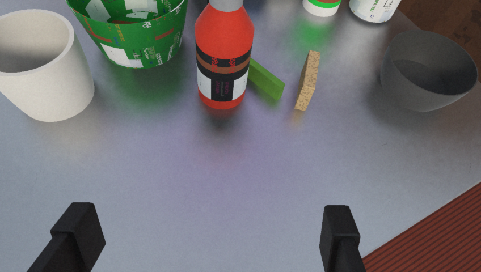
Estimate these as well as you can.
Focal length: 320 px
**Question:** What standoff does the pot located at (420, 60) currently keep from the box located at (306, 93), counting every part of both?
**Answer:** 3 in.

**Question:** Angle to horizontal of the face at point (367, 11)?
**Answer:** 90°.

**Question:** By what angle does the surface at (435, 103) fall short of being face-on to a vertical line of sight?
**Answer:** 79°.

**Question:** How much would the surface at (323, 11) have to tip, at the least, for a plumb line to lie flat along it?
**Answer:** 0°.

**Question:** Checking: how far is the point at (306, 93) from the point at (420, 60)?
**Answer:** 8 in.

